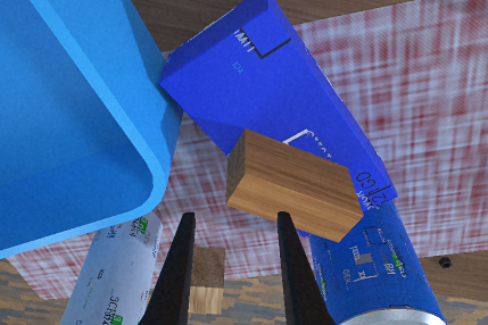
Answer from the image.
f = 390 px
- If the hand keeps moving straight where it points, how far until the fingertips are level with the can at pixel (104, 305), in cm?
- about 6.8 cm
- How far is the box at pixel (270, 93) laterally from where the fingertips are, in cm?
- right by 2.0 cm
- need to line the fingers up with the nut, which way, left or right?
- right
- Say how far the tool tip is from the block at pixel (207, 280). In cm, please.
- about 25.6 cm
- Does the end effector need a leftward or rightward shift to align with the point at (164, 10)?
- left
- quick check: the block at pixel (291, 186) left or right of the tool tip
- right
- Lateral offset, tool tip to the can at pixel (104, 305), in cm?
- left by 8.4 cm
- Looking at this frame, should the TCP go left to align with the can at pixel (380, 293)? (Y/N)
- N
